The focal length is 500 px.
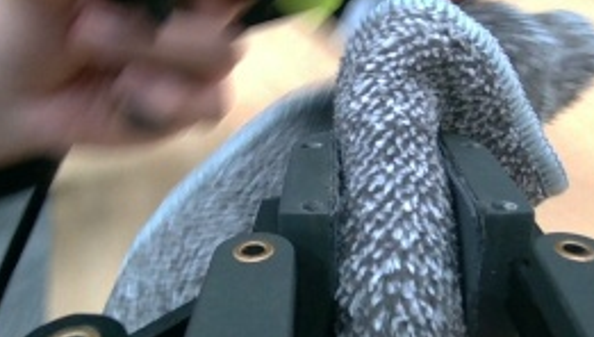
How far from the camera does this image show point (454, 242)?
0.257 ft

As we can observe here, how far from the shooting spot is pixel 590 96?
0.973 ft

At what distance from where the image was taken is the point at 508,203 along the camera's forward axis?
72mm

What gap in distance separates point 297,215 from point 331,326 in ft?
0.061

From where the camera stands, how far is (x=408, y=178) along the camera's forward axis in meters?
0.081

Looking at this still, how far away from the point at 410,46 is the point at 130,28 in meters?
0.128

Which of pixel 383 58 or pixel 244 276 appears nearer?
pixel 244 276

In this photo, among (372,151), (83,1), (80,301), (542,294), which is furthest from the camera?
(80,301)

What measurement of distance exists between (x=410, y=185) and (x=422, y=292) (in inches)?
0.68

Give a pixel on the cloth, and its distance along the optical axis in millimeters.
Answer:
(410, 130), 85 millimeters

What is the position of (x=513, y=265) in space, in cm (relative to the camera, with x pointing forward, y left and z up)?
(7.2, -3.2, -1.4)

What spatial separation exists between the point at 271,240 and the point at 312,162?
0.065 ft

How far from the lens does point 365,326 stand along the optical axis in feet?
0.240

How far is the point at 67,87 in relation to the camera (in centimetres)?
22.0

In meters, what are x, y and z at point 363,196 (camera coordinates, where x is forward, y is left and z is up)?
(0.082, -0.011, -0.005)

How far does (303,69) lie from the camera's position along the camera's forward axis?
0.402 meters

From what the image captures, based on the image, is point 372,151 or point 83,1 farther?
point 83,1

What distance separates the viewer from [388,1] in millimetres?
105
